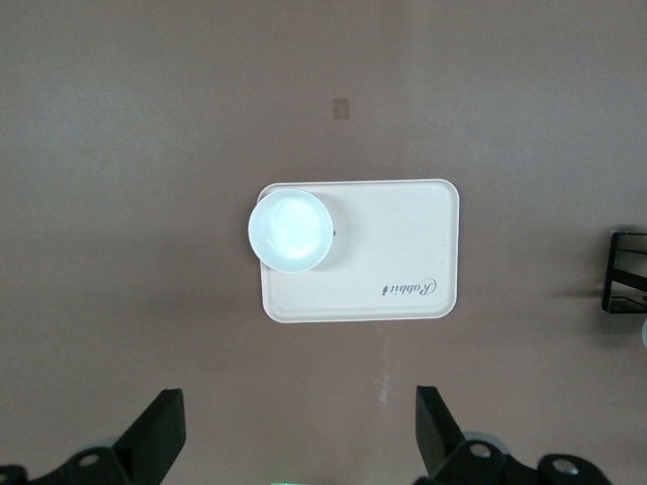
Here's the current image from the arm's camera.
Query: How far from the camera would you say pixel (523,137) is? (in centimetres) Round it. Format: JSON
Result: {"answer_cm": 58}
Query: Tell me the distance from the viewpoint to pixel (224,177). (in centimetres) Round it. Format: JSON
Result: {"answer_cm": 59}
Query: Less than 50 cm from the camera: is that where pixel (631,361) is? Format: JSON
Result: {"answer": false}
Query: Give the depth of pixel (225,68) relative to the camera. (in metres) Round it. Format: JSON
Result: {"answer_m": 0.56}
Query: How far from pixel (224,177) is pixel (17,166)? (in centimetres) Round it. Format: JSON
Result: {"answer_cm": 31}
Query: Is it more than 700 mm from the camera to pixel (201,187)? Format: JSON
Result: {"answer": false}
